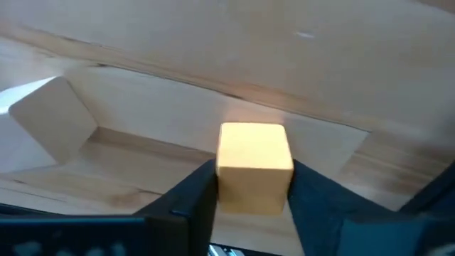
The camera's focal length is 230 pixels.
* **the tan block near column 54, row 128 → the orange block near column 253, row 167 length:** 82 mm
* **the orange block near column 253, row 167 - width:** 30 mm
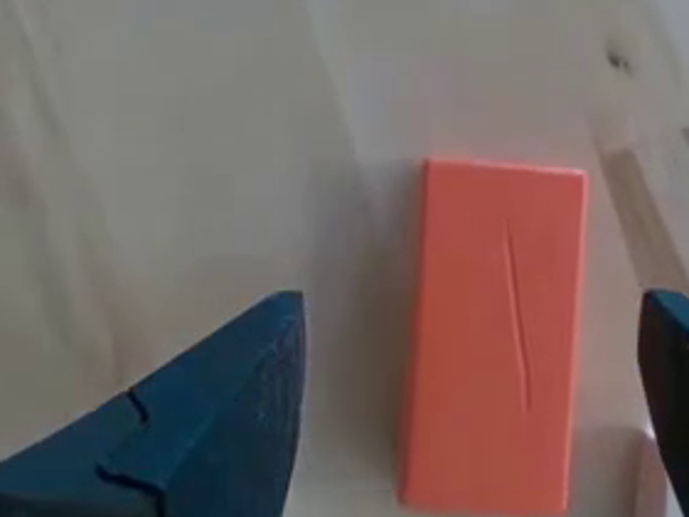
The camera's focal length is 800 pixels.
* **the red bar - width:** 28 mm
